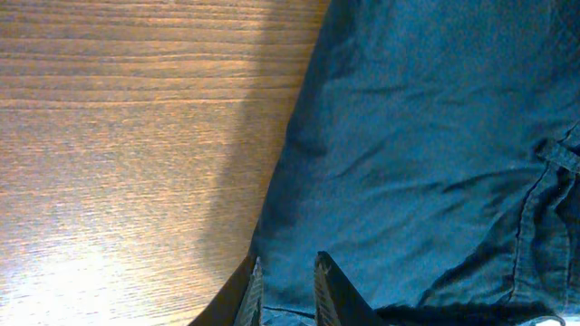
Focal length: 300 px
In three-dimensional space, how far apart are pixel (269, 62) and pixel (140, 71)?
~7 centimetres
Distance, pixel (506, 313) to pixel (293, 63)?
~27 centimetres
Need depth of pixel (178, 43) from the camera.
~16 centimetres
How far is pixel (178, 43) to pixel (26, 60)?
~8 centimetres
